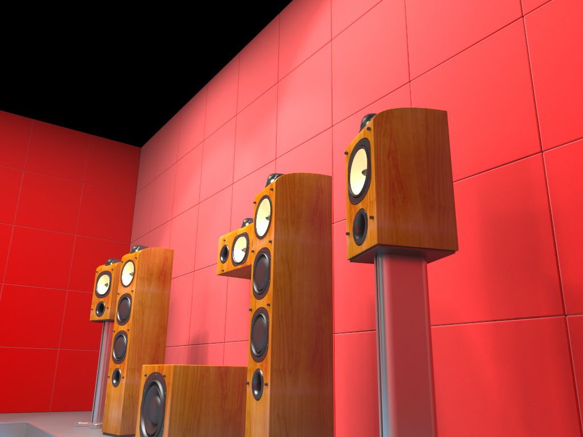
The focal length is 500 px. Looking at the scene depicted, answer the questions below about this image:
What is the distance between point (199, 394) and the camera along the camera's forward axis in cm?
206

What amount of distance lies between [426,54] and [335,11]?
80 cm

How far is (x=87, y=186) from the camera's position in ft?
15.5

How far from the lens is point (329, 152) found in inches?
97.1

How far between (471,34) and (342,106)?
0.73m

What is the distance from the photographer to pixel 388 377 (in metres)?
1.24

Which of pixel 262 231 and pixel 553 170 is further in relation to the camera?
pixel 262 231

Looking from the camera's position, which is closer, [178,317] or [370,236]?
[370,236]

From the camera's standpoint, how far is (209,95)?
3872 millimetres

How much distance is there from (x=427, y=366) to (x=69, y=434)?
7.41 feet

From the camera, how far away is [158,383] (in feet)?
6.88

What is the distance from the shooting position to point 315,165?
255 centimetres

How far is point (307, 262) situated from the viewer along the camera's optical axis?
68.7 inches

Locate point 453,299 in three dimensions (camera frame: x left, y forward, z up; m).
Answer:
(-0.55, 1.73, -0.28)

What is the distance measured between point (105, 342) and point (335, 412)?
70.5 inches

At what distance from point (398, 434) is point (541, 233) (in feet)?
2.47

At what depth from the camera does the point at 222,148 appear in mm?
3502

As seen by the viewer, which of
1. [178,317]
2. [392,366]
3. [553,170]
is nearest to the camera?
[392,366]

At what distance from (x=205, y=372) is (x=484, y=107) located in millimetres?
1497

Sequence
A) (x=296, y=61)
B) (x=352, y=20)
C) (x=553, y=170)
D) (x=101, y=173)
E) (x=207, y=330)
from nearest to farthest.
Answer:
1. (x=553, y=170)
2. (x=352, y=20)
3. (x=296, y=61)
4. (x=207, y=330)
5. (x=101, y=173)

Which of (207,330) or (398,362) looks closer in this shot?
(398,362)

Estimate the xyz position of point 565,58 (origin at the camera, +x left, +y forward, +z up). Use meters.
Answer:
(-0.84, 1.56, 0.49)

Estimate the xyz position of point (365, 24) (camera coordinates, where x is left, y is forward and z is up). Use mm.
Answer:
(-356, 2418, 931)
